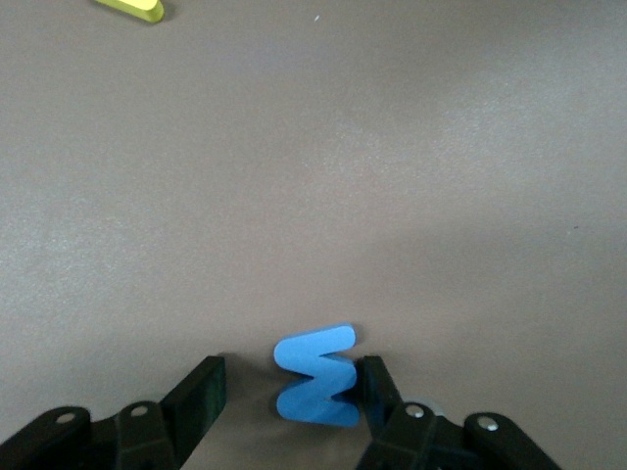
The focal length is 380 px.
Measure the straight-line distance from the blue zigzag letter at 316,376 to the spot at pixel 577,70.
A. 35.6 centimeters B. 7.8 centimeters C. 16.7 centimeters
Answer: C
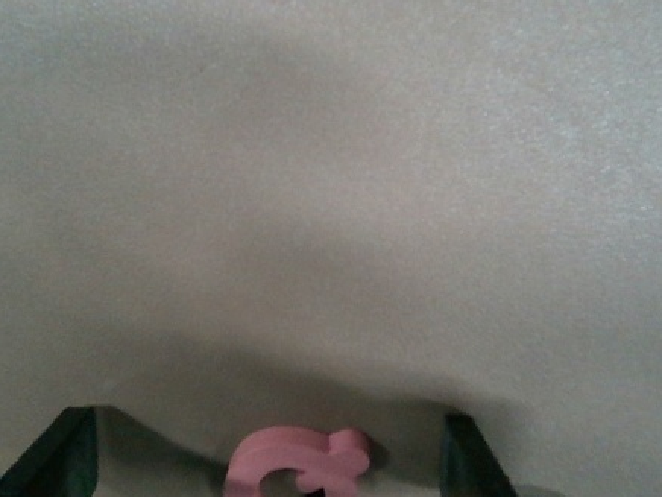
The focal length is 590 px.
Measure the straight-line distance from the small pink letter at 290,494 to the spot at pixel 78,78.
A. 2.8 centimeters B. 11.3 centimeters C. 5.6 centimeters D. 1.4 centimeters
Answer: B
